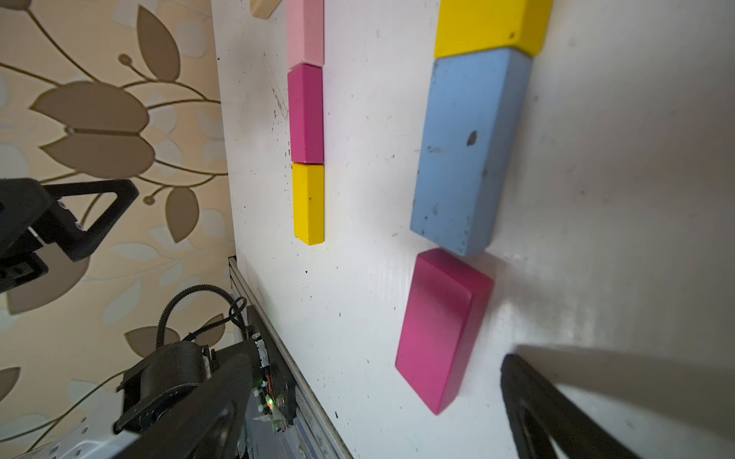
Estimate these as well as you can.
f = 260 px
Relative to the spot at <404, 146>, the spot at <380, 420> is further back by 4 centimeters.
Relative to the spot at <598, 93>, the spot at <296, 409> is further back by 23 centimeters.
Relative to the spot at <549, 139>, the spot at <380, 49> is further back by 5 centimeters.
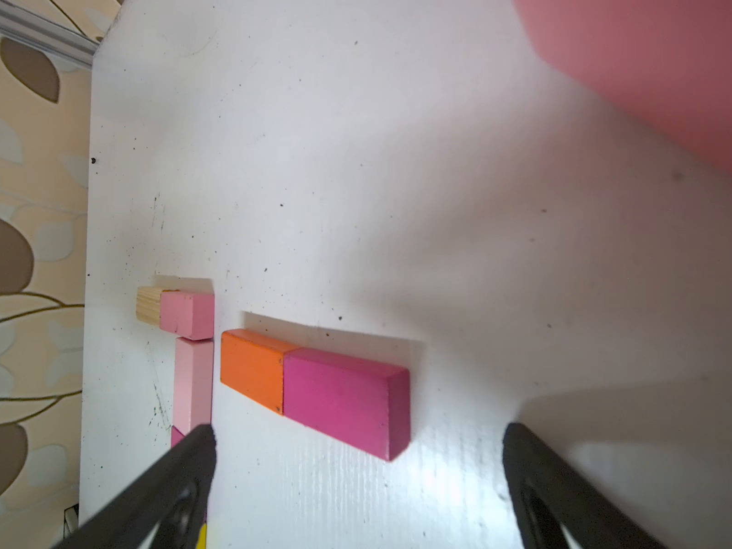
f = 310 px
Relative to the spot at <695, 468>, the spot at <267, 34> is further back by 10 centimeters.
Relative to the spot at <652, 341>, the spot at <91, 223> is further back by 37 centimeters.
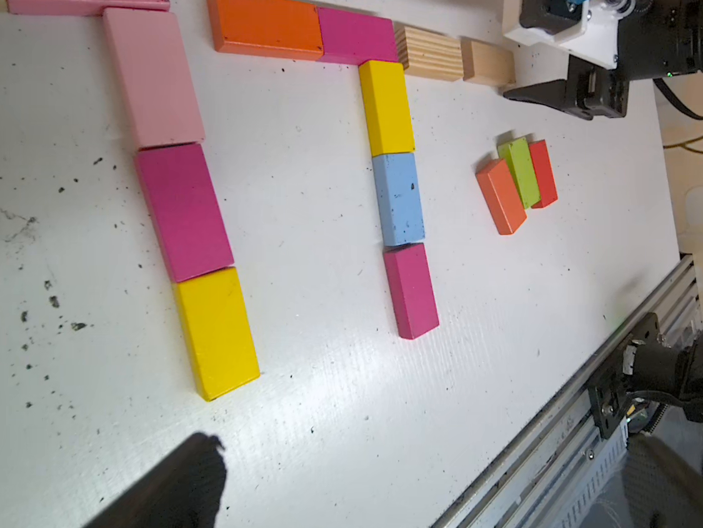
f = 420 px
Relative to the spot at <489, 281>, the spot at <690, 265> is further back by 26 centimeters.
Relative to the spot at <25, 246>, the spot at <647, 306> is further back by 32 centimeters.
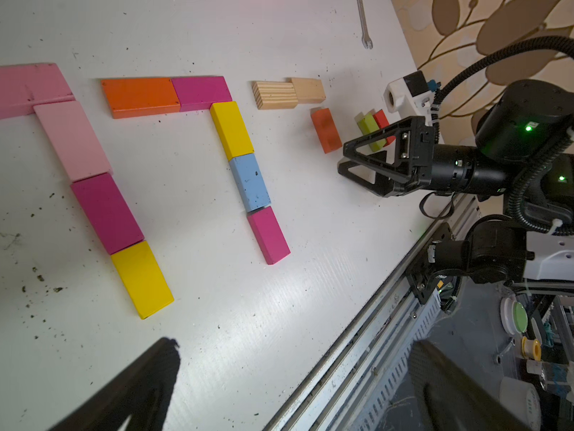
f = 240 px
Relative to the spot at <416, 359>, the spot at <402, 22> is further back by 52 centimeters.
